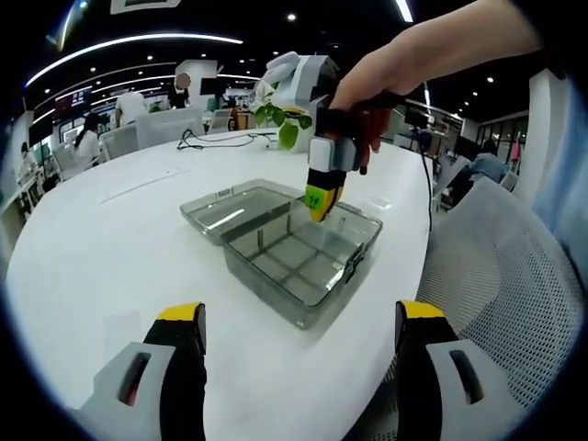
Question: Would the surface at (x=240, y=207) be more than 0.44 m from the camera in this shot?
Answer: no

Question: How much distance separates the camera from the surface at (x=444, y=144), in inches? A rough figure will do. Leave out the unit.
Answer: 146

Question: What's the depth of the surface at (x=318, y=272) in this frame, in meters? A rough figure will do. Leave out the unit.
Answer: 0.21

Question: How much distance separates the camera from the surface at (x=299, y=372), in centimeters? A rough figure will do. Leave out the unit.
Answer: 12

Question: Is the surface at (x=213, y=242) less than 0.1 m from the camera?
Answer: no

